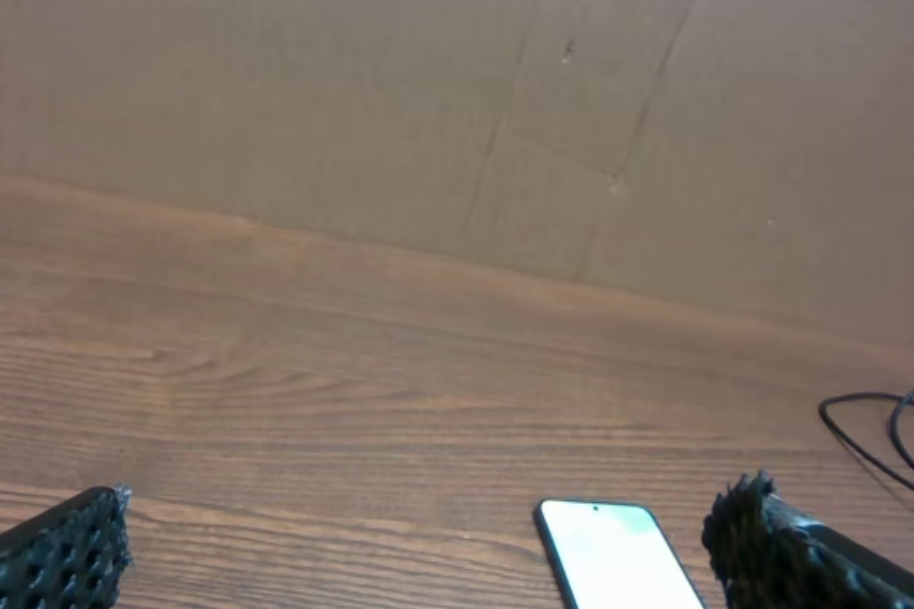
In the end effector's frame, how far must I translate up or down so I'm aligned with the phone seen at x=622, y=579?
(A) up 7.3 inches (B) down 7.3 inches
(B)
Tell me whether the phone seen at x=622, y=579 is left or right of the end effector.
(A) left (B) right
(B)
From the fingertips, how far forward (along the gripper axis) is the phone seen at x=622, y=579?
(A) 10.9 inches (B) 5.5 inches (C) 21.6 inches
(B)
